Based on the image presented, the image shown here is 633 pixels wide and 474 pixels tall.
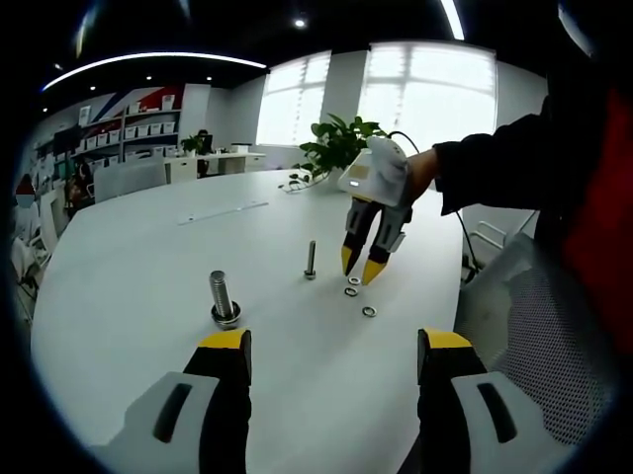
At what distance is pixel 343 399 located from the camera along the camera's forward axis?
150 mm

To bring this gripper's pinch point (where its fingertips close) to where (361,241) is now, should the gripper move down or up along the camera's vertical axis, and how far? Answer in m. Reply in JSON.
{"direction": "up", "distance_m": 0.058}

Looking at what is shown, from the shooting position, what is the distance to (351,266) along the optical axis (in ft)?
1.06

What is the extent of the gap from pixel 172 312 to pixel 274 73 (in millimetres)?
4809

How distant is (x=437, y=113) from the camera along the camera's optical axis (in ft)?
6.19

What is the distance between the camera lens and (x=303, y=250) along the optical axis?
395mm

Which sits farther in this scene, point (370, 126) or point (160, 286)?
point (370, 126)

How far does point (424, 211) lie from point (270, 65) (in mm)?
4648

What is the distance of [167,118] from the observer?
9.592 ft

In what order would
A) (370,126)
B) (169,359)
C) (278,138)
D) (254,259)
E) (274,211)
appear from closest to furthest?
(169,359), (254,259), (274,211), (370,126), (278,138)

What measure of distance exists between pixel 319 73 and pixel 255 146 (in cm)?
198.4

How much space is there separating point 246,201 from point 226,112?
212.13 inches

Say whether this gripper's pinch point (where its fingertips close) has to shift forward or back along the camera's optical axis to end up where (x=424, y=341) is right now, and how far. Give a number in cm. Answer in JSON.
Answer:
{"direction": "back", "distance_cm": 2.4}

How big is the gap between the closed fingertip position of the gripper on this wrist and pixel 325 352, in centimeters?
10.3

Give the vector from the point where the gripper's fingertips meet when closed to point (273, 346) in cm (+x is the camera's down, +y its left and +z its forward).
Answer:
(5.2, 6.1, 8.0)

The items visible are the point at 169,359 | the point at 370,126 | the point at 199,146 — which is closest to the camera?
the point at 169,359

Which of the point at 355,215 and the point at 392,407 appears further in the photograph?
the point at 355,215

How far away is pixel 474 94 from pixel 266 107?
3765 mm

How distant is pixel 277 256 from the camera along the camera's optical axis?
1.187 ft

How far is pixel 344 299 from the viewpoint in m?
0.28

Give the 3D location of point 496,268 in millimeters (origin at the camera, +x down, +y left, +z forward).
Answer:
(44, -275, 260)

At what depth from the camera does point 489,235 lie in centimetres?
144.2

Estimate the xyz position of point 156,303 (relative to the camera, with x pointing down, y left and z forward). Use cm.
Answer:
(8.3, 22.6, 20.0)

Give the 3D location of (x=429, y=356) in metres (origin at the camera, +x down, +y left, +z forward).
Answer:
(0.054, -0.047, 0.078)

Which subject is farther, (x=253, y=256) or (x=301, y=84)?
(x=301, y=84)

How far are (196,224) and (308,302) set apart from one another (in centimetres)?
35.5

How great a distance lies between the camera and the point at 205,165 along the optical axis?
8.416 ft
